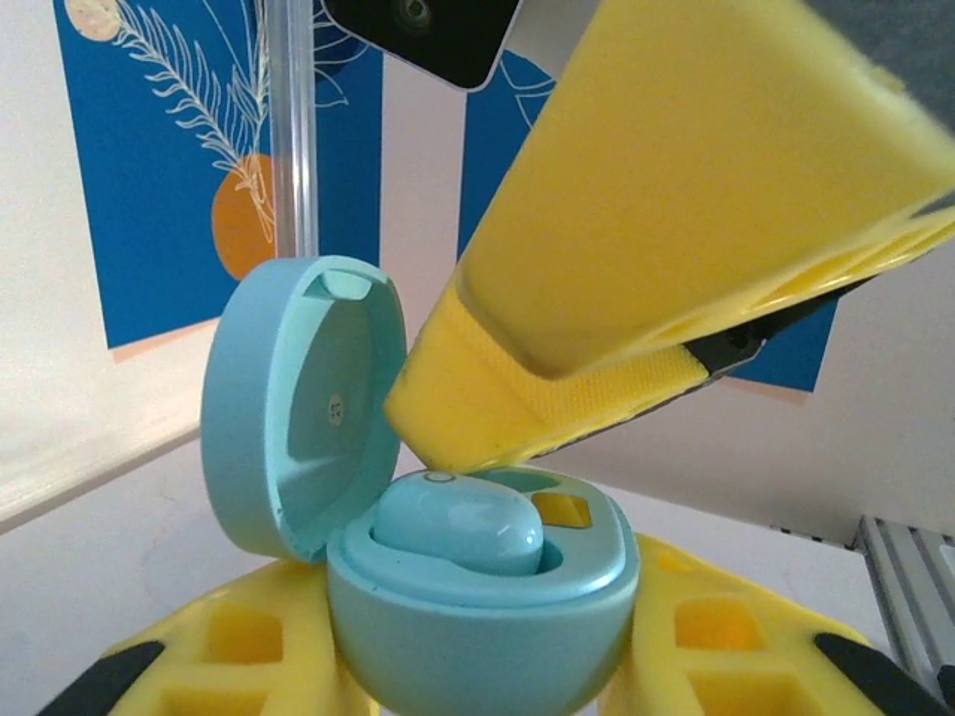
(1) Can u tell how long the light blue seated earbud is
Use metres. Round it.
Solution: 0.02 metres
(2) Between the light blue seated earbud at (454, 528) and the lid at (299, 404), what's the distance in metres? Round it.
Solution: 0.03 metres
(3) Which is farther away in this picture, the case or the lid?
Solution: The lid
